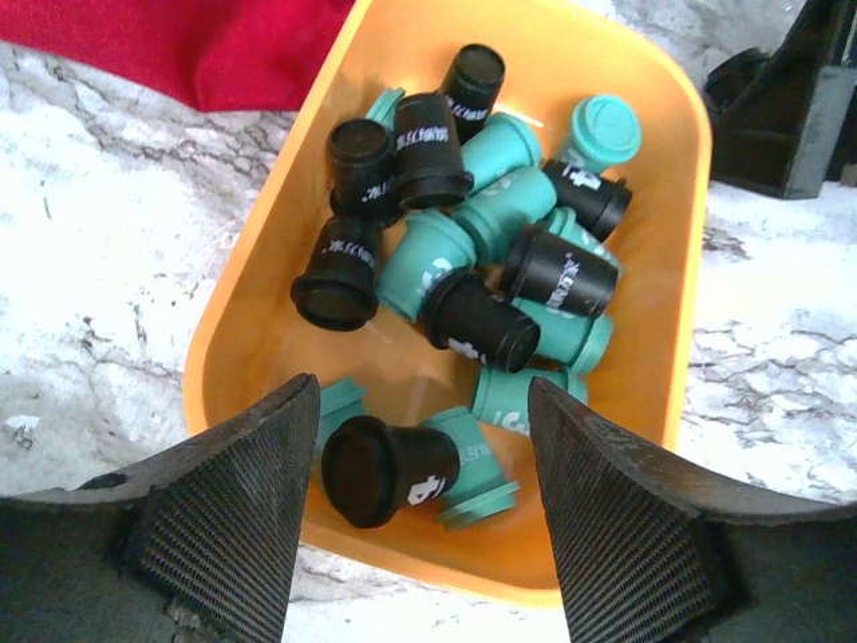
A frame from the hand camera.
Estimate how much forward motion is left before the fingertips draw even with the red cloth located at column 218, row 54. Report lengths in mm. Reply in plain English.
Measured along the approach axis, the fingertips are short of the red cloth located at column 218, row 54 by 180mm.
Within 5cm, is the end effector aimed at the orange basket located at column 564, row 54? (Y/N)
N
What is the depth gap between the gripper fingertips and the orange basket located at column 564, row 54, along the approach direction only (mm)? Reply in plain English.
The forward distance from the fingertips along the tool axis to the orange basket located at column 564, row 54 is 180mm.
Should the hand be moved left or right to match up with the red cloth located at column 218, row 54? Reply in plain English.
For alignment with the red cloth located at column 218, row 54, the direction of travel is left.
